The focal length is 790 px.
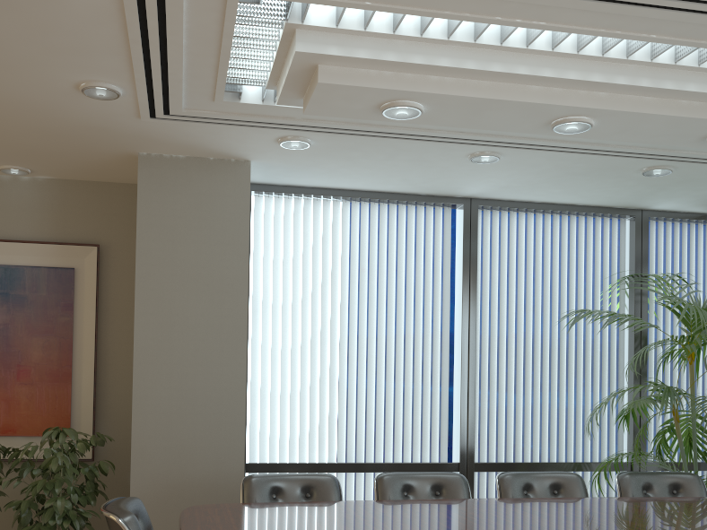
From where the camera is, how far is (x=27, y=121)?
506 cm

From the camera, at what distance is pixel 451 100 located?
4073mm

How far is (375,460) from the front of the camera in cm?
650

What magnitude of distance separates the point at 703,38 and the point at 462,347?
346 cm

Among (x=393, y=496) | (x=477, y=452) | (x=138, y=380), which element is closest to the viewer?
(x=393, y=496)

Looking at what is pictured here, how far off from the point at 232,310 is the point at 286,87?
202cm

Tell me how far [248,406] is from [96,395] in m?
1.22

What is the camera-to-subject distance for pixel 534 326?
23.1ft

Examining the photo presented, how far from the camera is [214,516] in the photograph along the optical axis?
3.92 meters

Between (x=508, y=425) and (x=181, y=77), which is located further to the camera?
(x=508, y=425)

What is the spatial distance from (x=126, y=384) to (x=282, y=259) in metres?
1.63

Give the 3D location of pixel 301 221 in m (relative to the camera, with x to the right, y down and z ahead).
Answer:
(-0.44, -0.35, 6.68)

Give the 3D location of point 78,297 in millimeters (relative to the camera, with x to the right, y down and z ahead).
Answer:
(-2209, 259, 6332)

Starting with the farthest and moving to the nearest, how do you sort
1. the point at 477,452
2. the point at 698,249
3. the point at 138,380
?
the point at 698,249, the point at 477,452, the point at 138,380

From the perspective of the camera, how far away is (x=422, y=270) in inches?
269

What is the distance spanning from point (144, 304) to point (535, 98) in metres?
3.00

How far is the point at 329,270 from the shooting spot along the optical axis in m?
6.67

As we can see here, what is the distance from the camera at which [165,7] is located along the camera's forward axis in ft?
11.6

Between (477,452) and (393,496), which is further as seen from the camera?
(477,452)

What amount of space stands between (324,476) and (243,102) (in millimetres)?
2320

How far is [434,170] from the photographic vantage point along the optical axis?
6.06 metres

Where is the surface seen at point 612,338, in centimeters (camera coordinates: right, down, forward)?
(232, 66, 712)

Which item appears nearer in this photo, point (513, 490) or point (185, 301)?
point (513, 490)
